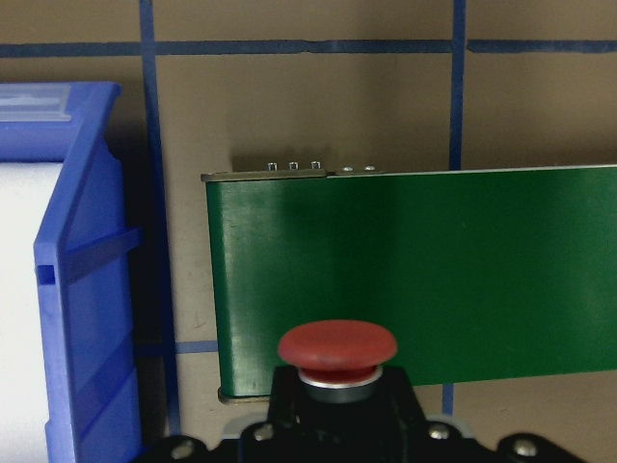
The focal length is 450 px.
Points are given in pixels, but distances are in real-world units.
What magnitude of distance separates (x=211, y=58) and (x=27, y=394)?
11.57 inches

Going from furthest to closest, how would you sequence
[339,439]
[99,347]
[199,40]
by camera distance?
[199,40] > [99,347] > [339,439]

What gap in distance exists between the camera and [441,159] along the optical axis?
365 millimetres

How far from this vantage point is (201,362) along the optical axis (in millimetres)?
378

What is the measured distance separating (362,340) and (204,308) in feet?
0.831

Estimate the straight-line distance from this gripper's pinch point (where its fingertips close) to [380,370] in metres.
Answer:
0.025

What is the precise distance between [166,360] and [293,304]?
0.144 m

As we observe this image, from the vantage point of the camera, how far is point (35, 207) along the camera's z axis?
0.321 m

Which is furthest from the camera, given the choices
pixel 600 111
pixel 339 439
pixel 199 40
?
pixel 600 111

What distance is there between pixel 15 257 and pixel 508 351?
1.188 ft

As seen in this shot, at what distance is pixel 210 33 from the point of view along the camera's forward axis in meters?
0.340

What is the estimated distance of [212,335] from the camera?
1.232 ft

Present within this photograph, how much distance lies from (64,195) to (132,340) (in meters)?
0.167

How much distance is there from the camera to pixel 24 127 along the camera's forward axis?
27.8 cm

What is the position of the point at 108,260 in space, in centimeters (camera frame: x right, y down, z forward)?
(-13.0, 1.8, 28.7)

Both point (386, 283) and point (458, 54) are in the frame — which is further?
point (458, 54)

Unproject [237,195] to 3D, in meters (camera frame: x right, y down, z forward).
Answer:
(-0.048, -0.025, 0.290)

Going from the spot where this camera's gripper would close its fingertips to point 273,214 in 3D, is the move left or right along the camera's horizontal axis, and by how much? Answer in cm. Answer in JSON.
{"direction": "left", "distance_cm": 3.7}

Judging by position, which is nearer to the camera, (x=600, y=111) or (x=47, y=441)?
(x=47, y=441)

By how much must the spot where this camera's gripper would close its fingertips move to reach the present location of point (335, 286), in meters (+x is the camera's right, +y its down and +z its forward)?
(0.004, -0.021, 0.144)

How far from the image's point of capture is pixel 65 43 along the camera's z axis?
33.4 centimetres

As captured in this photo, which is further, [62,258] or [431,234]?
[431,234]

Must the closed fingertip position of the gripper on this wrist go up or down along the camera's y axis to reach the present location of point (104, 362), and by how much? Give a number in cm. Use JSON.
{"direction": "down", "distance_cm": 3.0}

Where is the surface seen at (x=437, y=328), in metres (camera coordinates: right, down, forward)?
(0.088, 0.067, 0.313)

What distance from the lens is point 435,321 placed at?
1.025 feet

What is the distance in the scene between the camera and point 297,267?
30.1 cm

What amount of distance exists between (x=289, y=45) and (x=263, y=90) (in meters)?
0.039
